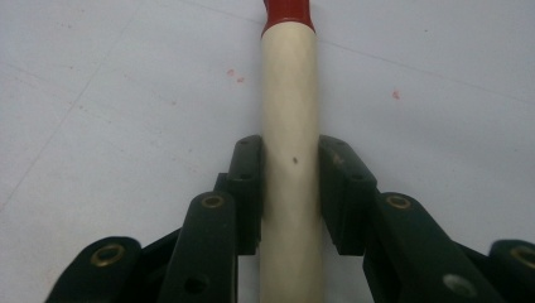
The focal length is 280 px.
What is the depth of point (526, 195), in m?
0.115
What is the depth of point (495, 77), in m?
0.134
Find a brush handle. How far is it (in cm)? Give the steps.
Position in the image: (290, 126)
Opposite edges: (265, 151), (317, 151)
Apparent size = 317 - 265 = 52 px
Physical size ≈ 1.7 cm
Depth = focal length * physical size / apparent size = 280 * 1.7 / 52 = 9.2 cm
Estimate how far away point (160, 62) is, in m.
0.134
